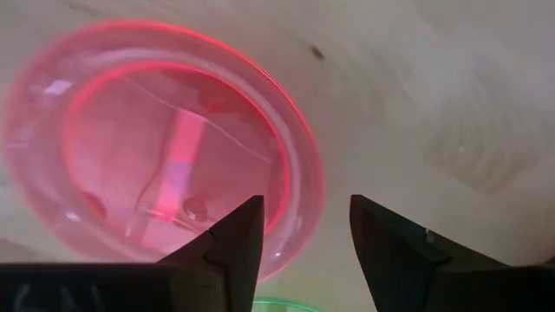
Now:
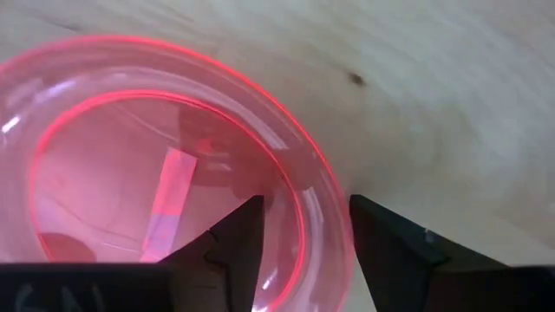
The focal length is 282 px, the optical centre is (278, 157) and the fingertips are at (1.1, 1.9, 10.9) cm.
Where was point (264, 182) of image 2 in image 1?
[258, 138]
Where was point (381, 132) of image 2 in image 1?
[338, 95]
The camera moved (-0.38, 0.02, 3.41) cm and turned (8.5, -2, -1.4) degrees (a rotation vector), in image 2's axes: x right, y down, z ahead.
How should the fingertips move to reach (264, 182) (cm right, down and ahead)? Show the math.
Same point in image 1: (258, 138)
Lens distortion: small
Without the rotation = (258, 138) rotated by (-8.5, 2, 1.4) degrees = (268, 180)
Parallax in x = 268 − 264 = 4 px, too small to triangulate
Estimated depth ≈ 11.5 cm
Right of the camera = (x − centre x) × depth ÷ focal length = (264 − 278) × 11.5 ÷ 282 = -0.6 cm
Down from the camera = (y − centre y) × depth ÷ focal length = (182 − 157) × 11.5 ÷ 282 = 1.0 cm
From the fingertips = (right, down, depth) − fingertips = (-0.6, 1.0, 11.5) − (1.1, 1.9, 10.9) = (-1.7, -0.9, 0.6) cm
Between the fingers? maybe
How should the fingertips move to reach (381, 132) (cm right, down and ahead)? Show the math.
Same point in image 1: (338, 95)
Lens distortion: small
Without the rotation = (338, 95) rotated by (-8.5, 2, 1.4) degrees = (348, 139)
Parallax in x = 348 − 381 = -33 px
Pixels from centre = 348 − 278 = 70 px
Depth = (focal length × move right − pixels from centre × move ahead) ÷ parallax = (282 × (-0.38) − 70 × 3.41) ÷ (-33) = (-107.16 − 238.7) ÷ (-33) = -345.86 ÷ (-33) = 10.5 cm
Right of the camera = (x − centre x) × depth ÷ focal length = (381 − 278) × 10.5 ÷ 282 = 3.8 cm
Down from the camera = (y − centre y) × depth ÷ focal length = (132 − 157) × 10.5 ÷ 282 = -0.9 cm
From the fingertips = (right, down, depth) − fingertips = (3.8, -0.9, 10.5) − (1.1, 1.9, 10.9) = (2.7, -2.8, -0.4) cm
Between the fingers? no
